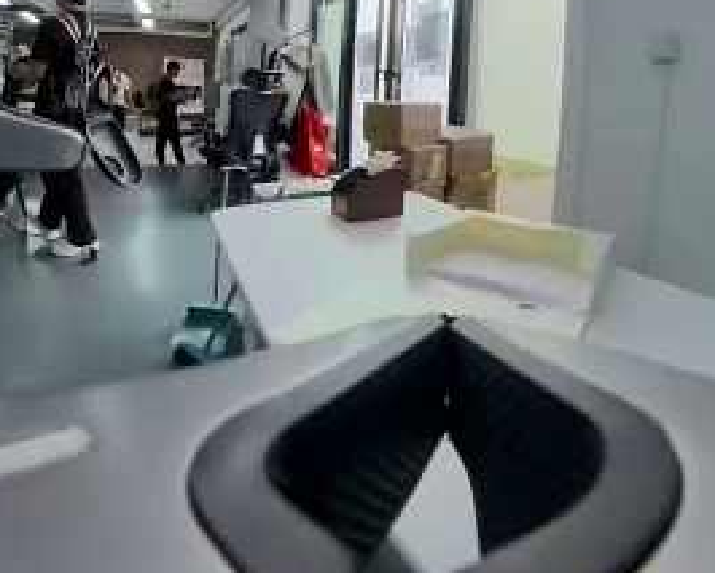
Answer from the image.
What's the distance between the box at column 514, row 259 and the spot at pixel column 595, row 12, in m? 0.97 meters.
